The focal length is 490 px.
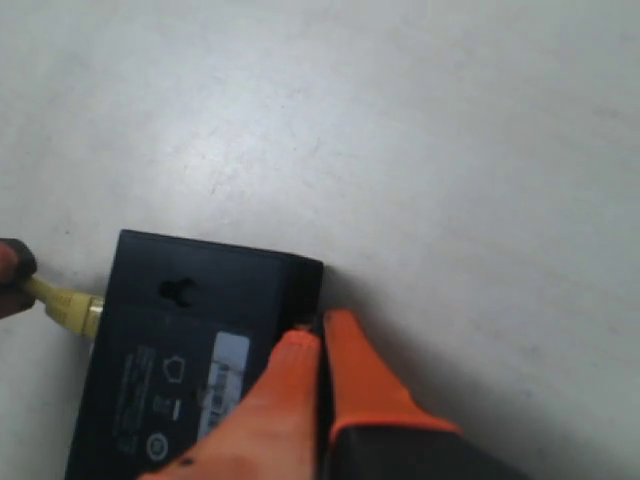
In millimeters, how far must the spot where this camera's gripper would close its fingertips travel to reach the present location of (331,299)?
21

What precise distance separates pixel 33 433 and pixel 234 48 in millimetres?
157

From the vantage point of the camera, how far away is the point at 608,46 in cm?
11.5

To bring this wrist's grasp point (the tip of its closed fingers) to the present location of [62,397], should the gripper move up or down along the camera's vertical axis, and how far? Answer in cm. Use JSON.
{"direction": "down", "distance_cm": 3.0}

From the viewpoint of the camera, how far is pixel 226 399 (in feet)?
0.340

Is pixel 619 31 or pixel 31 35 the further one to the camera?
pixel 31 35

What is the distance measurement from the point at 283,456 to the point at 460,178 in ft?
0.282

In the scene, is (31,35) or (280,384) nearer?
(280,384)

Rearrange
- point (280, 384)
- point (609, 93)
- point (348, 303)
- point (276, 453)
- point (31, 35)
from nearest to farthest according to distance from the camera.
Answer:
point (276, 453)
point (280, 384)
point (609, 93)
point (348, 303)
point (31, 35)

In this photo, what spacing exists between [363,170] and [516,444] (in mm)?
77

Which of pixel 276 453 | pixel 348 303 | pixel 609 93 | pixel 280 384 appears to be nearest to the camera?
pixel 276 453

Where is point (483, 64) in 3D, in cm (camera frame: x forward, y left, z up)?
(12.9, -4.3, 4.1)

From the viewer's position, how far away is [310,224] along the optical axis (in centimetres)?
14.4

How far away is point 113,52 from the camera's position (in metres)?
0.205

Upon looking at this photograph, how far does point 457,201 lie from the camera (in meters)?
0.126

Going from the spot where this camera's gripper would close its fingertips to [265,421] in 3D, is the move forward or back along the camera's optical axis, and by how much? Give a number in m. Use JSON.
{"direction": "back", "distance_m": 0.047}

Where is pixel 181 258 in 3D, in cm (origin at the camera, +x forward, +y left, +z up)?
(11.7, 3.3, -0.9)

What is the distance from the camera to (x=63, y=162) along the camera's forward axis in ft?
0.672

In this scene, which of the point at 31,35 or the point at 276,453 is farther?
the point at 31,35

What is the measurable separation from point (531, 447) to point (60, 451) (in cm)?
15.4

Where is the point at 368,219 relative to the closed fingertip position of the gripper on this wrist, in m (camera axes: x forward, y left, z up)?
(0.016, -0.012, 0.034)

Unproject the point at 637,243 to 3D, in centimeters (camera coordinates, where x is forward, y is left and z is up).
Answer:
(10.6, -6.8, -0.5)

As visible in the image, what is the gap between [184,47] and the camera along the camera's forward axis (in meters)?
0.185

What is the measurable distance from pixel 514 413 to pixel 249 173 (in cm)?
10.0

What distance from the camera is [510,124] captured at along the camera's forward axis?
12.3 centimetres

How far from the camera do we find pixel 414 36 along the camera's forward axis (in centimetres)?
14.0

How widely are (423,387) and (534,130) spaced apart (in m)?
0.068
